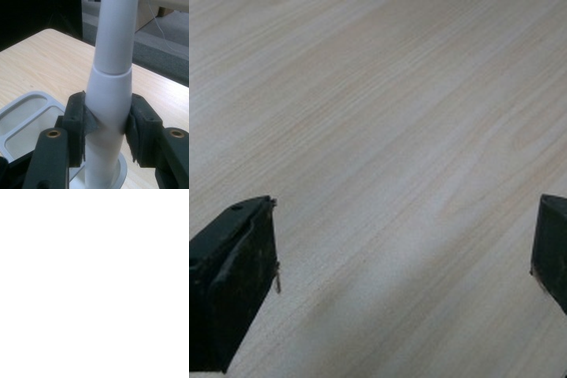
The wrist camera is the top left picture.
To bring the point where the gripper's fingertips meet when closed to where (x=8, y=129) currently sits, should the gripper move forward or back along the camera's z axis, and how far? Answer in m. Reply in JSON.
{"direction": "forward", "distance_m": 0.075}

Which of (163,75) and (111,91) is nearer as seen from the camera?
(111,91)

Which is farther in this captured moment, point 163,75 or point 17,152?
point 163,75

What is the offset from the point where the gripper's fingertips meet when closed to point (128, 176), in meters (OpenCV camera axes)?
(0.044, 0.113, 0.140)

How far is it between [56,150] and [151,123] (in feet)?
0.135

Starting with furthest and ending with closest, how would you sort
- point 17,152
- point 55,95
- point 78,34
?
1. point 78,34
2. point 55,95
3. point 17,152

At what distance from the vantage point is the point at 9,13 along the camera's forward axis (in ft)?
3.054

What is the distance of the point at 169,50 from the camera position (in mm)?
1580

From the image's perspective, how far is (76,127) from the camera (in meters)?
0.073

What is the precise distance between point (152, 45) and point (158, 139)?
1.728 meters

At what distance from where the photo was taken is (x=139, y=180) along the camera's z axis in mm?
249

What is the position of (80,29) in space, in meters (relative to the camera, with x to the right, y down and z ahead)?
(-0.121, -0.566, 1.484)

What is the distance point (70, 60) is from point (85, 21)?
5.447 feet

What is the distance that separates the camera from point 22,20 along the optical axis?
1020mm

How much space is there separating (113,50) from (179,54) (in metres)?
1.685

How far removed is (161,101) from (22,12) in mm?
1004

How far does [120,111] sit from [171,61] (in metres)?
1.567

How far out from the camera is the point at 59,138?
6.7 cm

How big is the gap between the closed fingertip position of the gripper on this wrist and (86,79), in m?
0.284

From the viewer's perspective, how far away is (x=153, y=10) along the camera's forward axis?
1.854 m

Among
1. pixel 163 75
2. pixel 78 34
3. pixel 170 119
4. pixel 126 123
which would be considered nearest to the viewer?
pixel 126 123

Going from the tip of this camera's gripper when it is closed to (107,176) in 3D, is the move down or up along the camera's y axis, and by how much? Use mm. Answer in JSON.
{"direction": "down", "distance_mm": 54}

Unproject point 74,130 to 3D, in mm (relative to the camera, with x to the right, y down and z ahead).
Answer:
(-9, 16, 74)

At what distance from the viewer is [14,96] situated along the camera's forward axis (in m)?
0.358

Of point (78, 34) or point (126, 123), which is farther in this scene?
point (78, 34)

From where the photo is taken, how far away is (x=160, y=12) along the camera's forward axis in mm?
2002

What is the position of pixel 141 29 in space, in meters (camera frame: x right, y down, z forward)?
(0.497, -0.691, 1.834)
